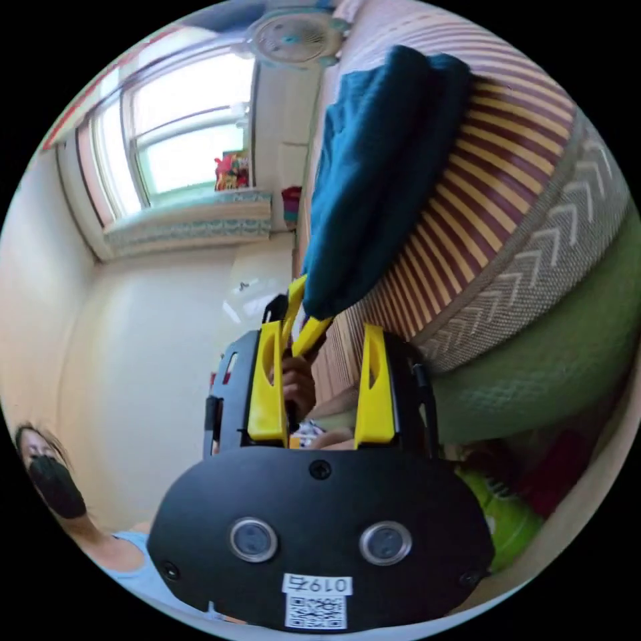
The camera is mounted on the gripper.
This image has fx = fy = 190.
### How far is pixel (x=197, y=270) to pixel (x=199, y=427) in meters?
about 1.58 metres

### How far is pixel (x=214, y=276) to pixel (x=168, y=298) in meters?
about 0.55 metres

### How far is pixel (x=300, y=179) to pixel (x=237, y=236) in meters?
about 0.92 metres

### Tell me the distance from the viewpoint to pixel (x=164, y=260). In meters, please.
about 1.78 metres

### For pixel (x=237, y=236) and pixel (x=199, y=427), how much farther from the camera is the first in meters?
about 0.77 metres

